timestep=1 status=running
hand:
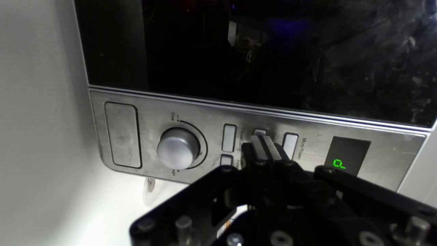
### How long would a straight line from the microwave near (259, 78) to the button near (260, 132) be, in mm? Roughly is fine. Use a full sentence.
In the real scene, the microwave near (259, 78) and the button near (260, 132) are separated by 39 mm, point to point.

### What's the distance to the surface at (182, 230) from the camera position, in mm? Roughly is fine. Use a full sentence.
The estimated depth of the surface at (182, 230) from the camera is 86 mm.

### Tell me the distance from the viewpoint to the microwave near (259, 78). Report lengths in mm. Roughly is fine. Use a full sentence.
Along the camera's viewing axis, the microwave near (259, 78) is 166 mm out.

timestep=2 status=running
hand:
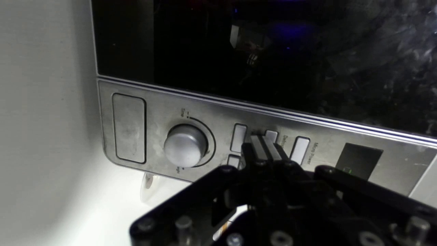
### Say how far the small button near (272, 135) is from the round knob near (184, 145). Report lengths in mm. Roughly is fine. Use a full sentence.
The actual distance between the small button near (272, 135) and the round knob near (184, 145) is close to 64 mm.

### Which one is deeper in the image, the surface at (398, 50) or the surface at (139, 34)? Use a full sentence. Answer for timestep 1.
Between the surface at (139, 34) and the surface at (398, 50), the object deeper in the scene is the surface at (139, 34).

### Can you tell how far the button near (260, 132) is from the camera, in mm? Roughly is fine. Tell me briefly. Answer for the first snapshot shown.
The button near (260, 132) sits 179 mm from the camera.

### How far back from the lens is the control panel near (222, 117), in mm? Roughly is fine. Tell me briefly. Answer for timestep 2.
The control panel near (222, 117) sits 182 mm from the camera.

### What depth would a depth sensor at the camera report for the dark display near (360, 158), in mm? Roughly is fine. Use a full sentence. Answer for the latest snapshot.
In camera coordinates, the dark display near (360, 158) has a depth of 169 mm.

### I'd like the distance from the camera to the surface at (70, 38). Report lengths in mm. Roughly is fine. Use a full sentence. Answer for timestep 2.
Relative to the camera, the surface at (70, 38) sits at a depth of 186 mm.

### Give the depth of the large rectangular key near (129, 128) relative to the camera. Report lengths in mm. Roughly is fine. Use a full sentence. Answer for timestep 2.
The camera sees the large rectangular key near (129, 128) at a depth of 208 mm.

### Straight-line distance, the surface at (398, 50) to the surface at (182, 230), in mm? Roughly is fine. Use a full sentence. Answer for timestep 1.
Going straight from the surface at (398, 50) to the surface at (182, 230) covers 147 mm.

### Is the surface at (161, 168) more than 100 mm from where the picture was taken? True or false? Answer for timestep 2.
True.

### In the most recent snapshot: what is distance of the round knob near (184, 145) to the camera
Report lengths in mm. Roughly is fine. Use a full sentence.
The camera sees the round knob near (184, 145) at a depth of 187 mm.

